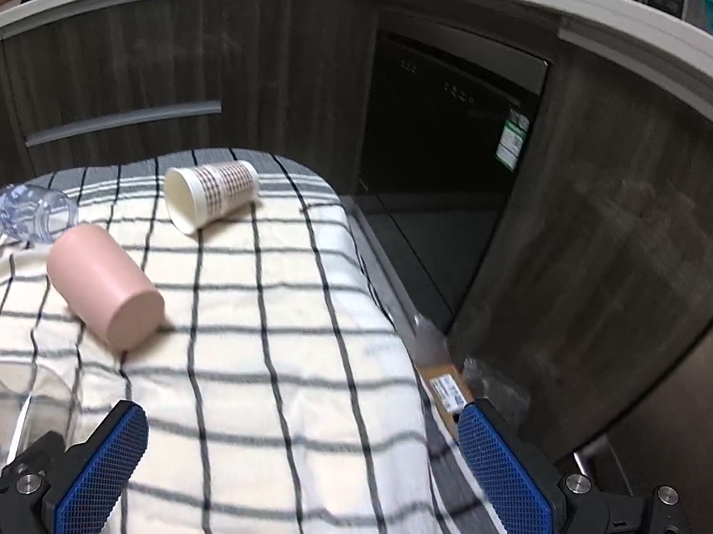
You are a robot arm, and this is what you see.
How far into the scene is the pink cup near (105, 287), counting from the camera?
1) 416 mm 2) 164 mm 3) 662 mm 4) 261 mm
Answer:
4
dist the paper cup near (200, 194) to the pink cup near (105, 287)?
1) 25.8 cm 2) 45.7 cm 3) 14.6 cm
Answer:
3
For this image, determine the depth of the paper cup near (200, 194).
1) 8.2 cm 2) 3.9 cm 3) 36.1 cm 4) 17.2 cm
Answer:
3
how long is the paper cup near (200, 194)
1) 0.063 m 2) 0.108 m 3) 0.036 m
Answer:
2
